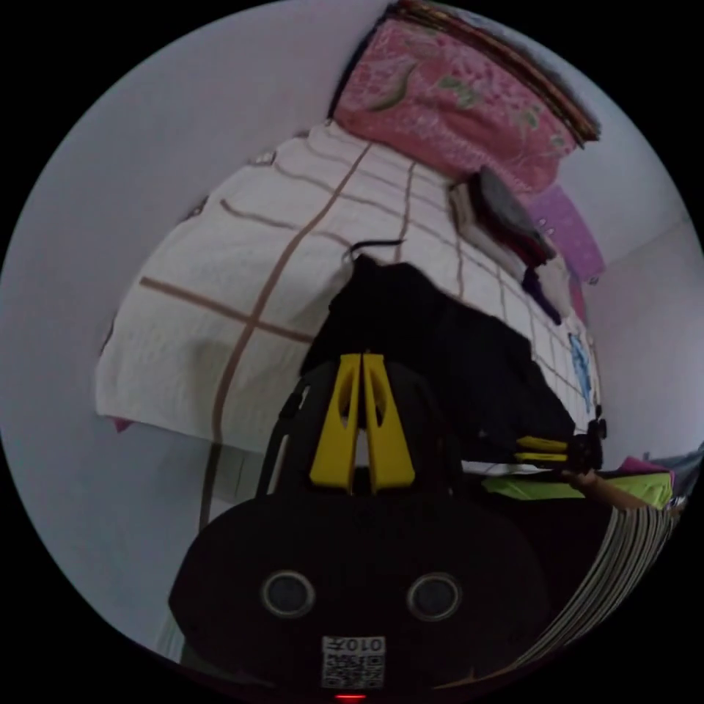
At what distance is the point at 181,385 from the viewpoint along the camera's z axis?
8.63 inches

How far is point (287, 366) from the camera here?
0.931 ft

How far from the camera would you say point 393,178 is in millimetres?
526

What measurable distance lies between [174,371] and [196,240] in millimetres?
206

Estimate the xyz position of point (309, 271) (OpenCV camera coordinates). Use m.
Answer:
(-0.074, -0.142, 0.315)

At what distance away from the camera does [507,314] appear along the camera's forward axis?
20.01 inches

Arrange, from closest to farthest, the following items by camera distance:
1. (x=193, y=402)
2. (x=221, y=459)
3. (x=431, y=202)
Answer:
(x=193, y=402) → (x=431, y=202) → (x=221, y=459)

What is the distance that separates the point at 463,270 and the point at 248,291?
1.715 feet

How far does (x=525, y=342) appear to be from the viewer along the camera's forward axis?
444mm

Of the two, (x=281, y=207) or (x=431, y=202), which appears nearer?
(x=281, y=207)

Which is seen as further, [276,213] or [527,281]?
[527,281]

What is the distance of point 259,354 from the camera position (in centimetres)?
27.2

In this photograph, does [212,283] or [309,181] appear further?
[309,181]

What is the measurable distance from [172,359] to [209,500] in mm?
957

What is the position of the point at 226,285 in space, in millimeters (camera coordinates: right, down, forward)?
(-187, -106, 256)

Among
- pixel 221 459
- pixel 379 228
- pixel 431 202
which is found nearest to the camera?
pixel 379 228

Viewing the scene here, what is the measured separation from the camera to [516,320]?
52.1 cm

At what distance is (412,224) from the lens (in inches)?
18.08

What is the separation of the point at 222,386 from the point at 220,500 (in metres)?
0.98

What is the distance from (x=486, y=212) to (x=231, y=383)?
0.74 m

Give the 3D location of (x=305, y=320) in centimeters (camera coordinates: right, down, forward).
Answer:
(-7.5, -5.7, 30.6)

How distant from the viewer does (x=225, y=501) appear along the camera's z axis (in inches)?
29.96

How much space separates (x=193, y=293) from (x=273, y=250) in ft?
0.47
